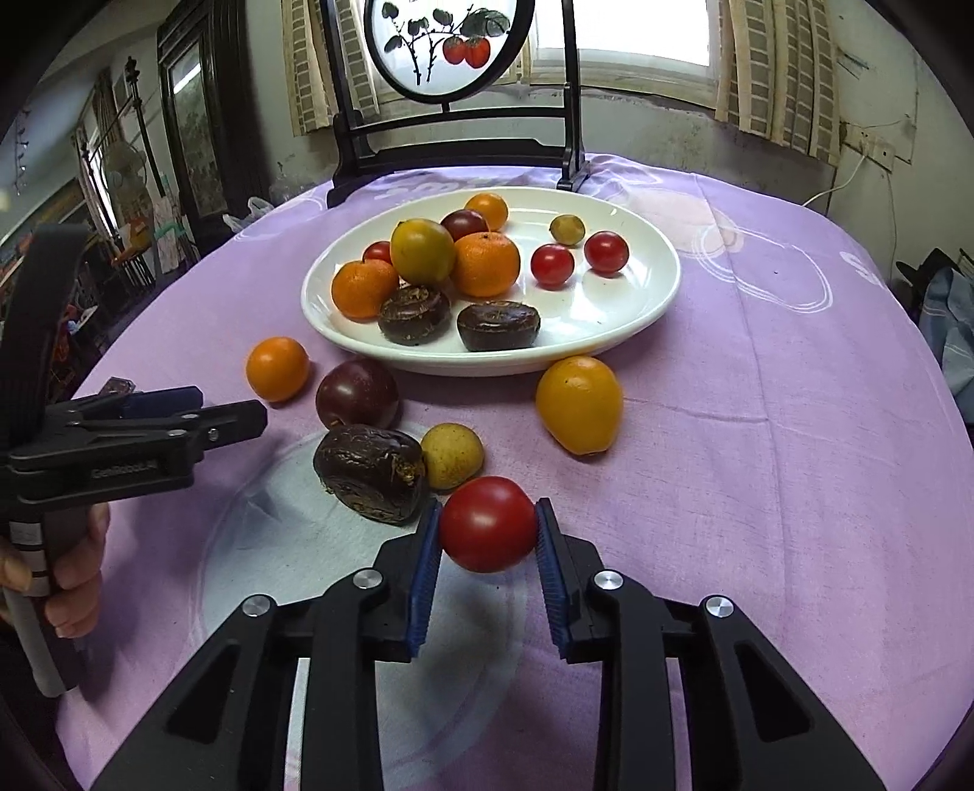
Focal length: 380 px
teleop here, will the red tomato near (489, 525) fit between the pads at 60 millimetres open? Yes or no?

yes

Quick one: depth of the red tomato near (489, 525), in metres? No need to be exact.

Roughly 0.10 metres.

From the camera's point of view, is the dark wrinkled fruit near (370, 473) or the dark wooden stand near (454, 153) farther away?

The dark wooden stand is further away.

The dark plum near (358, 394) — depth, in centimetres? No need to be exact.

Somewhere near 16 centimetres.

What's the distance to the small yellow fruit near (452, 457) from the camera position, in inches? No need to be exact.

The camera is 6 inches from the small yellow fruit near (452, 457).

